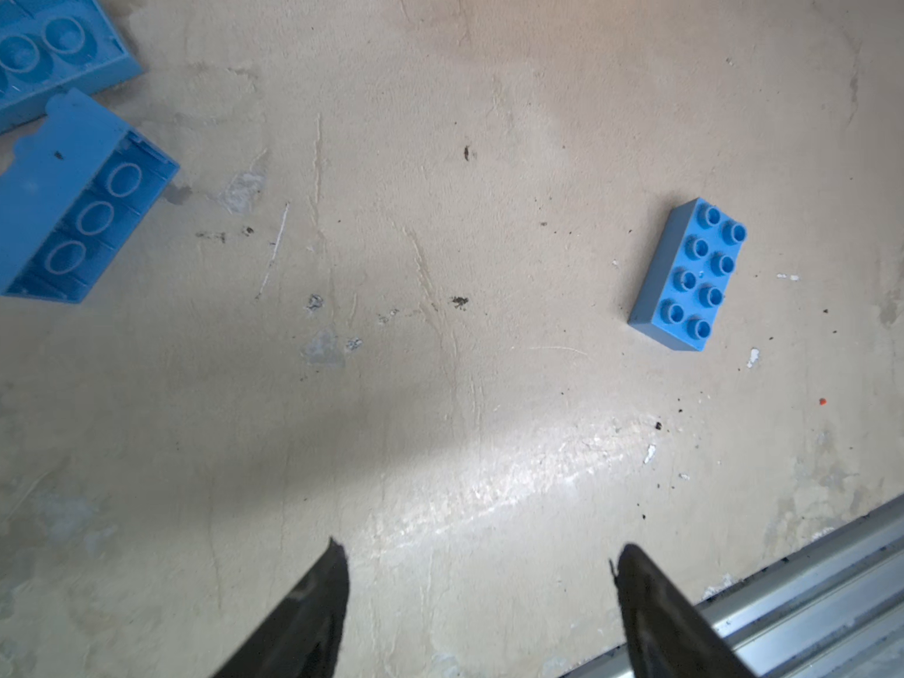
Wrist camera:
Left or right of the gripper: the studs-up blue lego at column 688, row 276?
Right.
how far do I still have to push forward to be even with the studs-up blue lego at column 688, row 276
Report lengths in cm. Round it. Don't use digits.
Twelve centimetres.
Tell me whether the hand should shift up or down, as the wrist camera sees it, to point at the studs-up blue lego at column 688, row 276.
Up.
